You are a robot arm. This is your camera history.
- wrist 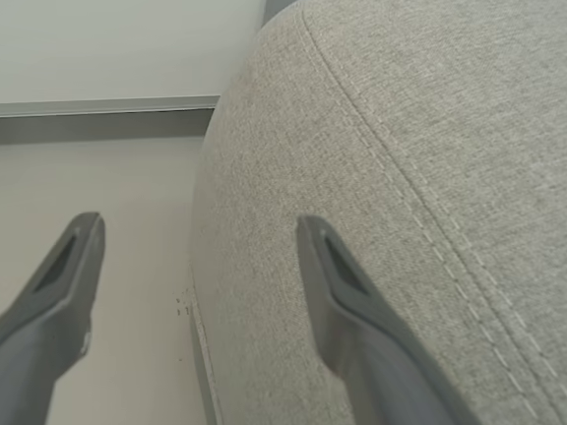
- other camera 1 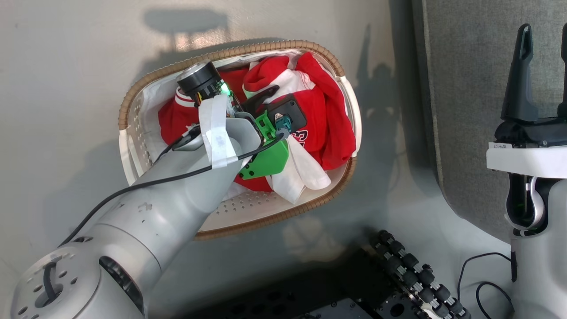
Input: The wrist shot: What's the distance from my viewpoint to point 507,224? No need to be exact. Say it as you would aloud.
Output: Six inches
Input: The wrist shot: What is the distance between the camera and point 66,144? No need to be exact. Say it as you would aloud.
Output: Twenty-one inches
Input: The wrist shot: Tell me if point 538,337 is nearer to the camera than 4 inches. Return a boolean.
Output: False
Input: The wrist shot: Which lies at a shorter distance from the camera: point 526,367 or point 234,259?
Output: Point 526,367
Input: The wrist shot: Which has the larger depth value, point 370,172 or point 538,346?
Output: Point 370,172
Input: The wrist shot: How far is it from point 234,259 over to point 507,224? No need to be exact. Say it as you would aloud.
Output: Five inches
